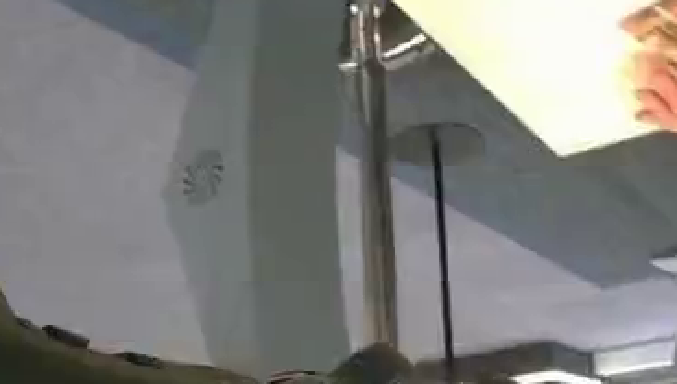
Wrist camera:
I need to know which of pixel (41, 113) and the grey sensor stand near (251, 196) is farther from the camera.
Pixel (41, 113).
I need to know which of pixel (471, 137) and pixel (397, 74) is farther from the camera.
Pixel (471, 137).
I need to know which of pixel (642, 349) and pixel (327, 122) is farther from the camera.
Pixel (642, 349).
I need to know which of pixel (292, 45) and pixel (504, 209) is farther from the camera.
Pixel (504, 209).
